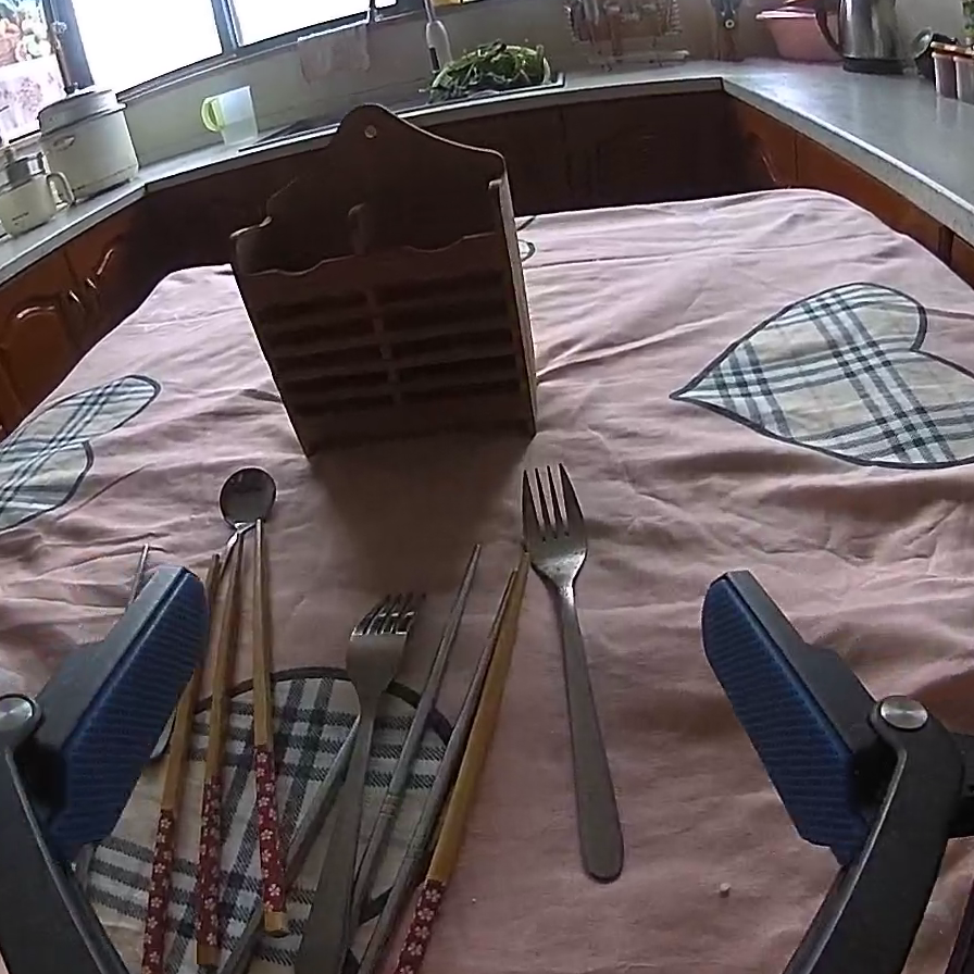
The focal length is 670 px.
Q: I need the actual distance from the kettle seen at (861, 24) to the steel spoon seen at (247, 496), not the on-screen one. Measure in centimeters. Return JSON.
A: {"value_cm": 151.4}
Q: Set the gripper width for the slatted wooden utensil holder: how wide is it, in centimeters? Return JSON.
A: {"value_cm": 15.1}
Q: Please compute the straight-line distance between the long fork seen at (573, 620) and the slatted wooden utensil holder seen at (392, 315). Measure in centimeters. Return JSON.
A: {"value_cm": 17.9}
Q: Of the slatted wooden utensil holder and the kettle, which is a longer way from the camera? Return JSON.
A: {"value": "kettle"}
